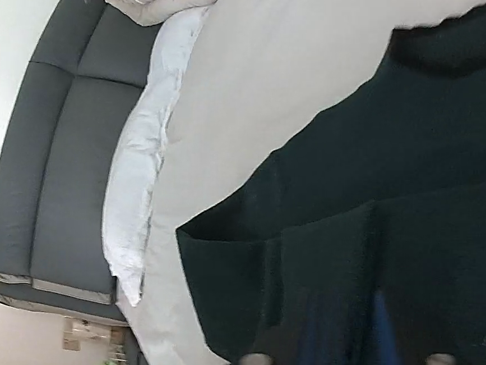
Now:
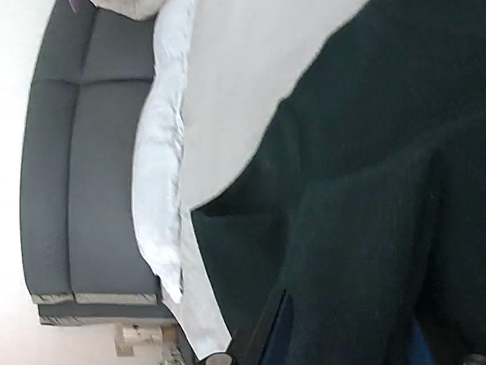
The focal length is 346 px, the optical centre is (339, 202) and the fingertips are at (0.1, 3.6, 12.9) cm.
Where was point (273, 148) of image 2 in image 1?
[259, 187]
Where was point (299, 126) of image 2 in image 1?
[284, 174]
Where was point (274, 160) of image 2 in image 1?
[259, 197]
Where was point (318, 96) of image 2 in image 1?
[302, 155]
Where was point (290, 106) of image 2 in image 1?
[279, 158]
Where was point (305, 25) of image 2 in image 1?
[299, 92]
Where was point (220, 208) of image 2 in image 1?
[210, 227]
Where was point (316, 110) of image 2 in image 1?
[299, 166]
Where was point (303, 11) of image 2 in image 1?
[300, 78]
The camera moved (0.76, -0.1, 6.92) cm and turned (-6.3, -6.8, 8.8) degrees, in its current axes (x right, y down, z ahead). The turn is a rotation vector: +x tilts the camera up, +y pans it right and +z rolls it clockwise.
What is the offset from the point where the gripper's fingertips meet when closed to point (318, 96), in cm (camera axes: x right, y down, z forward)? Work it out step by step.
Same point in image 1: (302, 155)
Lens distortion: too large to triangulate
Depth by eye ≈ 18.7 cm
Right of the camera ≈ -1.1 cm
Down from the camera ≈ -5.9 cm
Offset = (right, down, depth) - fingertips = (-1.1, -5.9, 18.7) - (0.1, 3.6, 12.9) = (-1.2, -9.5, 5.8) cm
Would the fingertips close on that exact spot? no
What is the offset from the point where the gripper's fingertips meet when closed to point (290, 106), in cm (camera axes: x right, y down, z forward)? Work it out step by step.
Same point in image 1: (279, 158)
Lens distortion: small
Corrected for the turn = (279, 158) rotated by (6.3, 6.8, -8.8) degrees = (311, 126)
Disparity in x = 311 - 290 = 21 px
Pixels from centre = 311 - 339 = -28 px
Depth = (focal length × move right - pixels from centre × move ahead) / disparity = (346 × 0.76 - (-28) × 6.92) / 21 = (262.96 - (-193.76)) / 21 = 456.72 / 21 = 21.7 cm
Right of the camera ≈ -3.2 cm
Down from the camera ≈ -6.3 cm
Offset = (right, down, depth) - fingertips = (-3.2, -6.3, 21.7) - (0.1, 3.6, 12.9) = (-3.3, -9.9, 8.8) cm
Would the fingertips close on that exact spot? no
